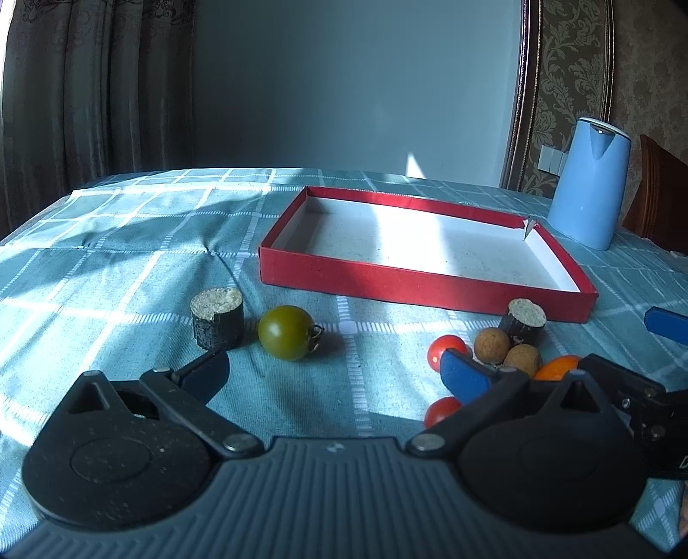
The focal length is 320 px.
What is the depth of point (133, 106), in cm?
75.2
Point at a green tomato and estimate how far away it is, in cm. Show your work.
Location: (286, 332)
Edges: (266, 311), (308, 353)
Apparent size = √((308 − 266)² + (353 − 311)²) = 59 px
Physical size ≈ 3.5 cm
Distance = focal length × physical size ÷ apparent size = 320 × 3.5 ÷ 59 = 19.0 cm
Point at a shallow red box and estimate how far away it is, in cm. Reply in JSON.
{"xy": [413, 284], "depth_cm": 24.2}
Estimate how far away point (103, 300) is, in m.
0.216
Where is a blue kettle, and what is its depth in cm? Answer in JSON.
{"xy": [589, 181], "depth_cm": 41.6}
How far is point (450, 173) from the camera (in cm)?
107.8
